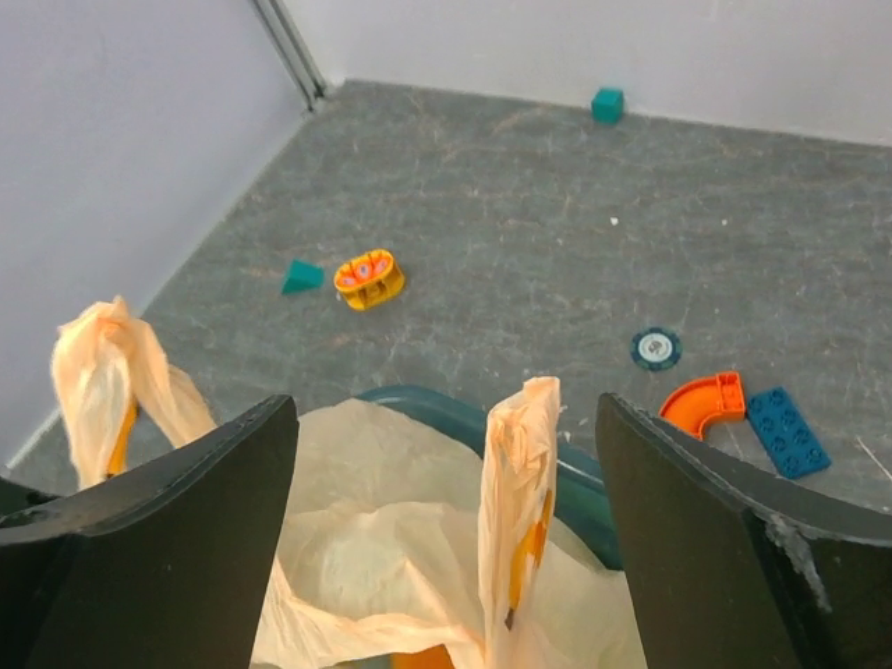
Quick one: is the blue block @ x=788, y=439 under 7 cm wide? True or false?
true
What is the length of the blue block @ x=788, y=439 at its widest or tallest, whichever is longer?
approx. 6.3 cm
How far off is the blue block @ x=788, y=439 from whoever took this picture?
approx. 42.0 cm
